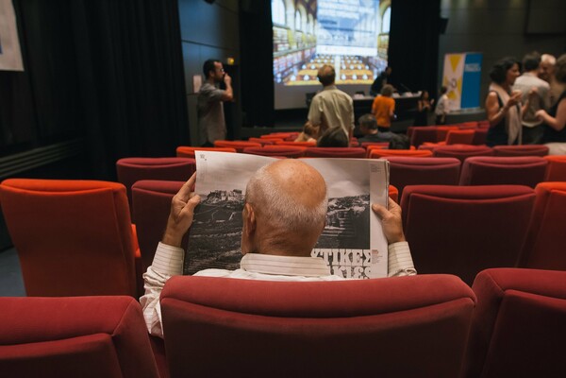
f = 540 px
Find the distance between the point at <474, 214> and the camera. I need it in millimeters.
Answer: 2011 millimeters
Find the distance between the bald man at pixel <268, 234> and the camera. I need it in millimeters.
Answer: 1349 millimeters
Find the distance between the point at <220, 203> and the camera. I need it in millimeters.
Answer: 1595 millimeters
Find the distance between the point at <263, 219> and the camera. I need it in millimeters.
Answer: 1348 millimeters
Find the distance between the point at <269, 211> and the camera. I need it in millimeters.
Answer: 1336 millimeters
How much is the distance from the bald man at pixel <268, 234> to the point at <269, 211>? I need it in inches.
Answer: 2.4 inches
